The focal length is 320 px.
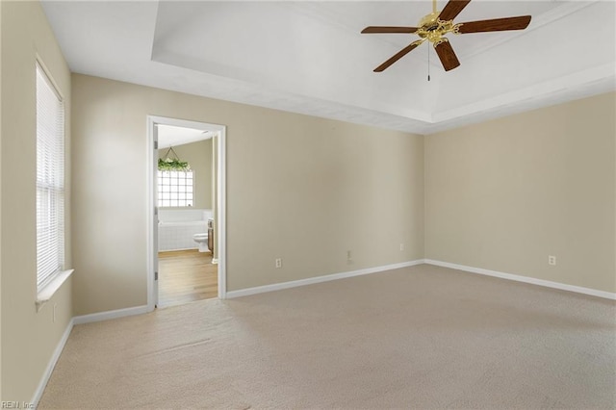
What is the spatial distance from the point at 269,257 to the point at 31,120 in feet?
9.55

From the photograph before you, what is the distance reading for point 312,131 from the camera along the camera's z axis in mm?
4668

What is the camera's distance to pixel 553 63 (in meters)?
3.68

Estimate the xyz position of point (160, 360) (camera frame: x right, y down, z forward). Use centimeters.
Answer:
(-111, 117, 238)

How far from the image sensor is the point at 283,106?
4203mm

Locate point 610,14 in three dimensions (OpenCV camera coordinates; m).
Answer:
(2.99, -1.88, 3.12)

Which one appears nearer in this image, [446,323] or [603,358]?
[603,358]

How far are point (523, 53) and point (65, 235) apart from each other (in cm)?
530

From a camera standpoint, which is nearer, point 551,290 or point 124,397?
point 124,397

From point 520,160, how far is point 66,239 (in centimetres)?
569

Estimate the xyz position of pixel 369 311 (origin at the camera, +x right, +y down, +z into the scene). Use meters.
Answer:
(0.67, 1.16, 3.44)

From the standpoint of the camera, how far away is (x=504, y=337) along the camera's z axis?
109 inches

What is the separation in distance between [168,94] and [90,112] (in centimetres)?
79

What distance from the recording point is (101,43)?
8.34 ft

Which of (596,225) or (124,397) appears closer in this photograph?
(124,397)

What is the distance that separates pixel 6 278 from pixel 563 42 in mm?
5152

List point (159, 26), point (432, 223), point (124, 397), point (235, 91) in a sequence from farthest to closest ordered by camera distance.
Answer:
point (432, 223), point (235, 91), point (159, 26), point (124, 397)

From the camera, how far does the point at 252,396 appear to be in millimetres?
1952

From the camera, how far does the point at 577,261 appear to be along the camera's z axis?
4.11 metres

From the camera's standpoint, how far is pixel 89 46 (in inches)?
102

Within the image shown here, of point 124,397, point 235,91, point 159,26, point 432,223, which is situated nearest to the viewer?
point 124,397

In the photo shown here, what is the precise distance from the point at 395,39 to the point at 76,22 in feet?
10.6

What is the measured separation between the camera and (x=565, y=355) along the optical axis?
242 cm
